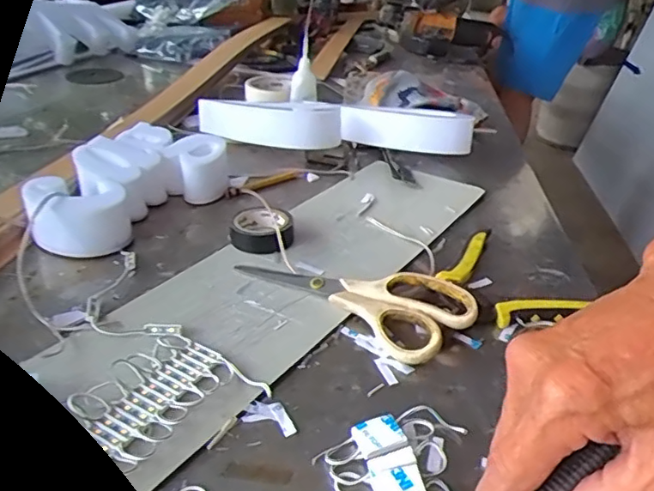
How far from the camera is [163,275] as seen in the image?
0.46 meters

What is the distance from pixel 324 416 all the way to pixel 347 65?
0.87 metres

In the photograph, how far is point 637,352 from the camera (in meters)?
0.22

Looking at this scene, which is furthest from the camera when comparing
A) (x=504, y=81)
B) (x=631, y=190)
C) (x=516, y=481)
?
(x=631, y=190)

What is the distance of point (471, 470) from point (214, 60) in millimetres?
818

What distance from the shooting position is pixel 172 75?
1.00m

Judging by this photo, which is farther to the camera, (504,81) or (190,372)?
(504,81)

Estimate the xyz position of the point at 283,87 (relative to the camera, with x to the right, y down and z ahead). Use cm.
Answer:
(-6.9, -25.3, 91.5)

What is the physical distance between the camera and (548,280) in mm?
486

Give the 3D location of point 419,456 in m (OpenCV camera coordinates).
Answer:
(0.050, 0.115, 0.314)

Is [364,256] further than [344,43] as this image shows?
No

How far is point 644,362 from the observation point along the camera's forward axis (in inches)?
8.63

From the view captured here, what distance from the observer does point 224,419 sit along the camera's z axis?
337mm

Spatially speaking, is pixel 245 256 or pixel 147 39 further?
pixel 147 39

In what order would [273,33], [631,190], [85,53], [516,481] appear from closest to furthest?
[516,481]
[85,53]
[273,33]
[631,190]

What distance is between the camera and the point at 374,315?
1.346ft

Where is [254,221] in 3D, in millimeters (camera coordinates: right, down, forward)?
(-66, -22, 524)

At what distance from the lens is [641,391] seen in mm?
215

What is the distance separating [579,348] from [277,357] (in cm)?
20.5

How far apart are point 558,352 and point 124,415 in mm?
237

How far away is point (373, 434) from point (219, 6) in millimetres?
1189

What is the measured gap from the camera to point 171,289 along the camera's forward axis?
0.44 metres

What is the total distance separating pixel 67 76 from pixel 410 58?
0.67 m
